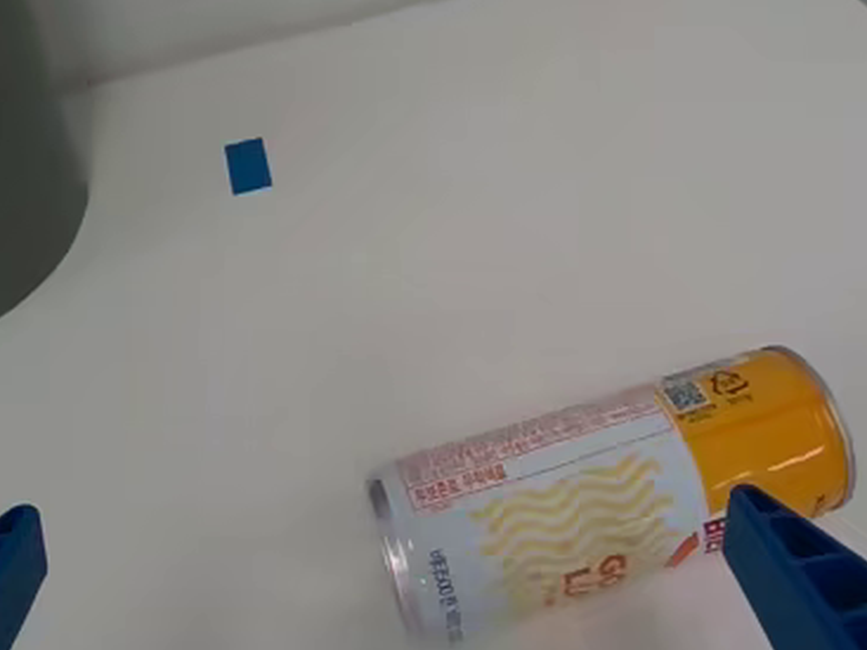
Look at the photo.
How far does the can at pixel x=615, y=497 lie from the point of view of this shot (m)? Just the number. 0.250
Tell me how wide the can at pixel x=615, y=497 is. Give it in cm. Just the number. 5.0
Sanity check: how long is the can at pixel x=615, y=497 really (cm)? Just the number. 13.3
